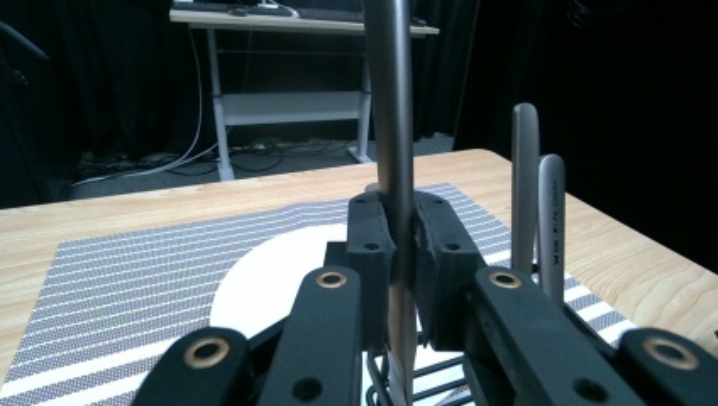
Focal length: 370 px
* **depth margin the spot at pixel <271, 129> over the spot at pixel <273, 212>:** 170.3 cm
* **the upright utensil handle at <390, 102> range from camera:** 9.1 cm
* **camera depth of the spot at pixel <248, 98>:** 172.7 cm
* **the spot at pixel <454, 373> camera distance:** 24.2 cm
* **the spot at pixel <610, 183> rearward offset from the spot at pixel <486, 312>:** 111.9 cm
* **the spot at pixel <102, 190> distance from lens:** 157.5 cm
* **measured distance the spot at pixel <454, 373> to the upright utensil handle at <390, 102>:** 21.2 cm
